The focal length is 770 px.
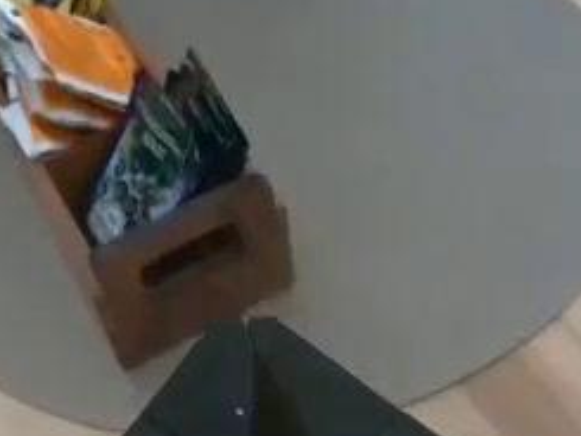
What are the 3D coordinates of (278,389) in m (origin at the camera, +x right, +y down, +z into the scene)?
(-0.002, 0.018, 0.082)

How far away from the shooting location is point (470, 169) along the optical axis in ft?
1.182

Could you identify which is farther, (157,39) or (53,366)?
(157,39)

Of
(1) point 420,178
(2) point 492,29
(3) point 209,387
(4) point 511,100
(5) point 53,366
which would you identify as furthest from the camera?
(2) point 492,29

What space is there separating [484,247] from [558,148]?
69mm

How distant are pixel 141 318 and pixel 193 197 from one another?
0.168 ft

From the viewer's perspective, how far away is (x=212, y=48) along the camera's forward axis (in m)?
0.440

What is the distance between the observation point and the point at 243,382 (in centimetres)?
8.2

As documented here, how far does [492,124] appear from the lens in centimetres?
37.9

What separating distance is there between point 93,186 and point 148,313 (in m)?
0.073

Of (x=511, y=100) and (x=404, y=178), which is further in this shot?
(x=511, y=100)

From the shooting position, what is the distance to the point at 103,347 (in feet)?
1.013

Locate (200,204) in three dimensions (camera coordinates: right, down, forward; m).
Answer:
(-0.032, -0.004, 0.267)

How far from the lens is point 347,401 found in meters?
0.079

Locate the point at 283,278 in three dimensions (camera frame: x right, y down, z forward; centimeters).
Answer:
(-0.4, 2.5, 31.5)

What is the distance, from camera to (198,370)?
84 mm

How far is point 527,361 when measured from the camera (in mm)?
294

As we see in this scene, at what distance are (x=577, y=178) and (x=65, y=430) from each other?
0.785ft

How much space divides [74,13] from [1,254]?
5.01 inches

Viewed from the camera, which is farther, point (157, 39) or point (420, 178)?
point (157, 39)

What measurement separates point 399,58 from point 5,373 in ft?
0.840

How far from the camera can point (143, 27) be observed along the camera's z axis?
462mm

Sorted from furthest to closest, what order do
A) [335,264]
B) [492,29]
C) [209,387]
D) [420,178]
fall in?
1. [492,29]
2. [420,178]
3. [335,264]
4. [209,387]
